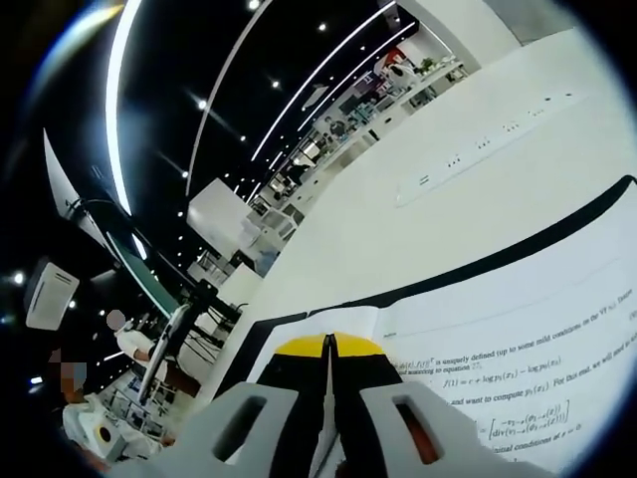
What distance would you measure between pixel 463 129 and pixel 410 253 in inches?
8.61

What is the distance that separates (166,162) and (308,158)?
3579 millimetres

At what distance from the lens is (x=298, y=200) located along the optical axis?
2.777m

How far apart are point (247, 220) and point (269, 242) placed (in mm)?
586

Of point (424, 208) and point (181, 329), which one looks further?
point (181, 329)

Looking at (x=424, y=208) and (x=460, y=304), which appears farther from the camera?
(x=424, y=208)

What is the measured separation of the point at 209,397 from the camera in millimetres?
249

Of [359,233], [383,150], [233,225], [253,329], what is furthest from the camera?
[233,225]

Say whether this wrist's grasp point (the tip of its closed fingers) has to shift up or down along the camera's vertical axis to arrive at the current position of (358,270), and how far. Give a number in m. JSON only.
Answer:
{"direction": "up", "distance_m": 0.036}

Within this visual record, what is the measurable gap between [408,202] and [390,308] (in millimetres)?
135

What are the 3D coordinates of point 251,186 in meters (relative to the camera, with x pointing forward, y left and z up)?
(5.273, 2.010, 1.526)

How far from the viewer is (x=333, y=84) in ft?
15.922

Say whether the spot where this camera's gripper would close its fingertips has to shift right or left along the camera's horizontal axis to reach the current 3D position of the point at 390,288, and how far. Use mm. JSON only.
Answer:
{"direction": "right", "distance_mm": 43}

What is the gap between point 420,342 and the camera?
9.0 centimetres

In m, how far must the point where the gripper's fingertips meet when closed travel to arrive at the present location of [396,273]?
0.069

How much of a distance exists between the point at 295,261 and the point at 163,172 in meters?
3.905

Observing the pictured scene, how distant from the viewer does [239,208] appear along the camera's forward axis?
4.302 m

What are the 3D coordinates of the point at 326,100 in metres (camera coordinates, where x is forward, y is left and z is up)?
(5.025, -0.023, 4.101)

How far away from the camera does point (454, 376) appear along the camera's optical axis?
0.061 meters

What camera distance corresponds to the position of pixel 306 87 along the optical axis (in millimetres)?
4094

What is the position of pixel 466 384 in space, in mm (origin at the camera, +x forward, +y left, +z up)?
(53, -53, -54)

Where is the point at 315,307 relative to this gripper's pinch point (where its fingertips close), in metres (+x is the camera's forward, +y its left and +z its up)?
(0.092, 0.016, -0.006)

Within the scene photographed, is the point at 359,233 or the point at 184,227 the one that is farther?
the point at 184,227

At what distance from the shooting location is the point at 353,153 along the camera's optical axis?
114.37 inches

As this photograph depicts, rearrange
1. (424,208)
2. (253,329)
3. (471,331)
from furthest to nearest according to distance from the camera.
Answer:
(253,329), (424,208), (471,331)

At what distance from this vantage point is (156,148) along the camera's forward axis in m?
2.231

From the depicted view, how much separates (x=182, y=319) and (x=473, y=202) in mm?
507
